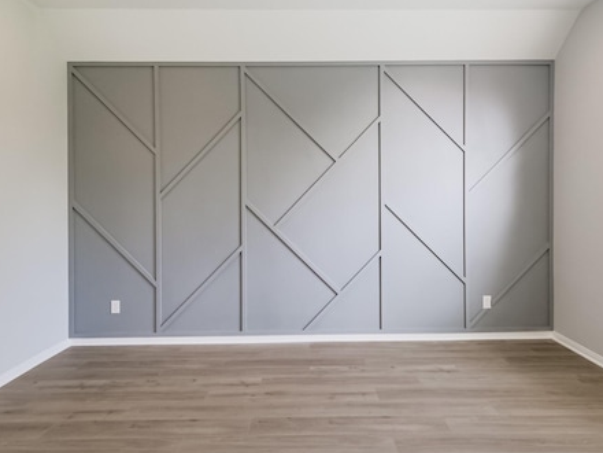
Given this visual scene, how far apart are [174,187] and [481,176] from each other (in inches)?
118

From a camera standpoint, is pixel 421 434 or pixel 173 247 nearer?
pixel 421 434

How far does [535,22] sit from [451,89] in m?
0.87

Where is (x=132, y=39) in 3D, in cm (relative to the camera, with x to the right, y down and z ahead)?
(-153, -171, 303)

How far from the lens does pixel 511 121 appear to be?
3199mm

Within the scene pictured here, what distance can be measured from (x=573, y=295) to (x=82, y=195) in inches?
185

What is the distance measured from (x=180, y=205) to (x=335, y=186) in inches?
59.3

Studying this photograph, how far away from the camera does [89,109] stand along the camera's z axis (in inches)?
128

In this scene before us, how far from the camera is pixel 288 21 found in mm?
2870

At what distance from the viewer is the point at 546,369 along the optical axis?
276cm

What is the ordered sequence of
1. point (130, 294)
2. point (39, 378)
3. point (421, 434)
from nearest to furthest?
point (421, 434) → point (39, 378) → point (130, 294)

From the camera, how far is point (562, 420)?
215 cm

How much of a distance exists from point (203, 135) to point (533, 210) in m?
3.31

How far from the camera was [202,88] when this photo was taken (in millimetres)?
3211

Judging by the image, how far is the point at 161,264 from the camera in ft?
11.0

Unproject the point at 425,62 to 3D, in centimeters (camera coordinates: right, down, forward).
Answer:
(120, -159, 314)

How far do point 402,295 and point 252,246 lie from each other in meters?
1.53

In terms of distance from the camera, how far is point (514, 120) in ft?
10.5

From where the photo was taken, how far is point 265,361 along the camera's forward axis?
9.93ft

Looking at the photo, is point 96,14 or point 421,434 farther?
point 96,14

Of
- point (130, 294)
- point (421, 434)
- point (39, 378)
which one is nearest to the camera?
point (421, 434)

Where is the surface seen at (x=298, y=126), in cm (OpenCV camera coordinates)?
(-3, -97, 323)

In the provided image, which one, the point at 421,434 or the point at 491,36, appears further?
the point at 491,36
